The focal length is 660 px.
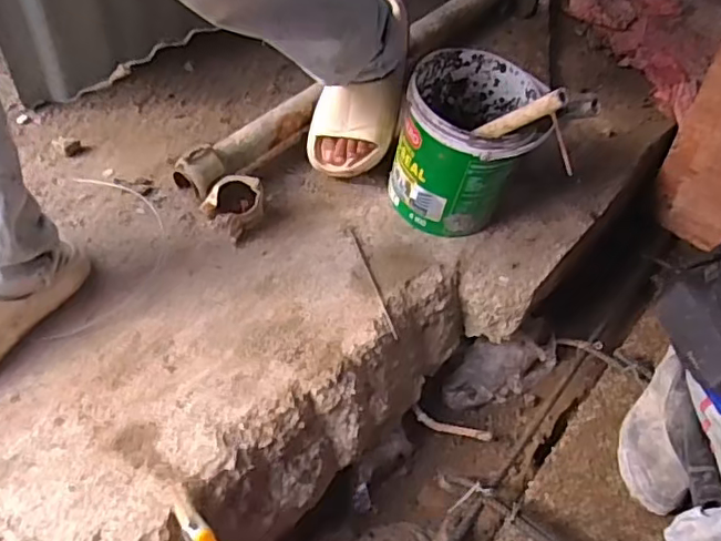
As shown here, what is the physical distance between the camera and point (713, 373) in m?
0.68

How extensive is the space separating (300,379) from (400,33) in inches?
18.74

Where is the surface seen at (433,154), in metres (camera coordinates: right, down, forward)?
(0.094, -0.148, 0.835)

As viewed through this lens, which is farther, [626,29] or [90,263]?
[626,29]

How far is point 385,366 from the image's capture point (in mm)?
858

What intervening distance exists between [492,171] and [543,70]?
0.41 m

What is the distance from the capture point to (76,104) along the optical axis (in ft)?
3.44

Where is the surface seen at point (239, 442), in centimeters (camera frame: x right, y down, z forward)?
(-13.5, 19.3, 74.5)

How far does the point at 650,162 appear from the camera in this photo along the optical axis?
3.651ft

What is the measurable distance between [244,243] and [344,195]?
169 millimetres

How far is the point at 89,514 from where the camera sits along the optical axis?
67.5 centimetres

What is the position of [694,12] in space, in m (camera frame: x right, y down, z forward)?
(0.679, -0.523, 1.295)

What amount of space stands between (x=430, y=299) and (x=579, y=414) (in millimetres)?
288

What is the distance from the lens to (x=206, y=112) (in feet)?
3.46

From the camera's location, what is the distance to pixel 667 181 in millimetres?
1120

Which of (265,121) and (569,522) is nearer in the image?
(569,522)

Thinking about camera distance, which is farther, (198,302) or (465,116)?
(465,116)

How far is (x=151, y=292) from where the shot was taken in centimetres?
84.2

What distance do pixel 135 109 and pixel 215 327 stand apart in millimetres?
438

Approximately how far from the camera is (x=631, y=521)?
33.86 inches

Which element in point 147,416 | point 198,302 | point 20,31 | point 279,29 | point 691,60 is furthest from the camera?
point 691,60

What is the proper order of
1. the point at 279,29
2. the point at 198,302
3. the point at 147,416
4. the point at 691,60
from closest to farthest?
the point at 279,29 → the point at 147,416 → the point at 198,302 → the point at 691,60

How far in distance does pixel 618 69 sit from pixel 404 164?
56.5 centimetres
